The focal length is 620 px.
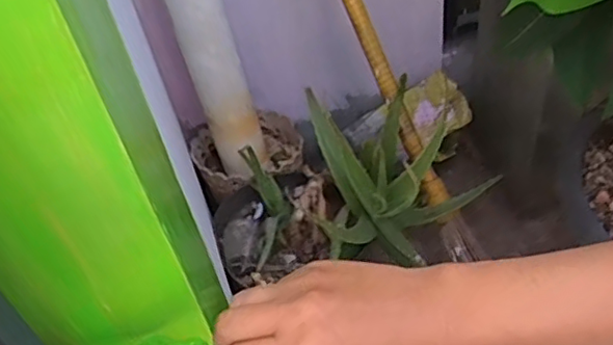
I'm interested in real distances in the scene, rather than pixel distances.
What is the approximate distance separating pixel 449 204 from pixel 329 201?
205 millimetres

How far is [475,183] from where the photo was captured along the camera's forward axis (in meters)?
1.399

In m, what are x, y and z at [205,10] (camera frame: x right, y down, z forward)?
(-0.151, -0.246, 1.036)

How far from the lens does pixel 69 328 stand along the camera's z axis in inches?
18.46

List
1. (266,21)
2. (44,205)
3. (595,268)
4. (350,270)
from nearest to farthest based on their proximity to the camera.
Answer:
(595,268) < (350,270) < (44,205) < (266,21)

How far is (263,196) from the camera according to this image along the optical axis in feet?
3.530

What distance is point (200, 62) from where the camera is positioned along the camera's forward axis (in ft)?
3.529

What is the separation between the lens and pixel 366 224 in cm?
100.0

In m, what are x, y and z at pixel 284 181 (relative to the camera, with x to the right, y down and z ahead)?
(-0.034, 0.018, 1.083)

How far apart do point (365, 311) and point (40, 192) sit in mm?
207

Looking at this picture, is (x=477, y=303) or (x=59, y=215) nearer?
(x=477, y=303)

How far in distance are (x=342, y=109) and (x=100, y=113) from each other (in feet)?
3.321

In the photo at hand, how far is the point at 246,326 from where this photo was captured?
0.346 metres

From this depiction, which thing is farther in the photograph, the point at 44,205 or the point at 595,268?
the point at 44,205

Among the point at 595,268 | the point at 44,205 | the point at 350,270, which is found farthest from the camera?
the point at 44,205

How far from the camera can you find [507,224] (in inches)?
50.34

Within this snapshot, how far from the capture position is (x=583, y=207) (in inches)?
30.41

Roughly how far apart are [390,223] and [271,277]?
0.714 ft

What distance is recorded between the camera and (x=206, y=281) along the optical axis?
801mm

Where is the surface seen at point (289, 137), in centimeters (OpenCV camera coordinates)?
(-2.9, -6.6, 127.8)

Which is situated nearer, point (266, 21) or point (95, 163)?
point (95, 163)

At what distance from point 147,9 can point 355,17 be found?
13.82 inches

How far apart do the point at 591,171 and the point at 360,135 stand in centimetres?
61.1
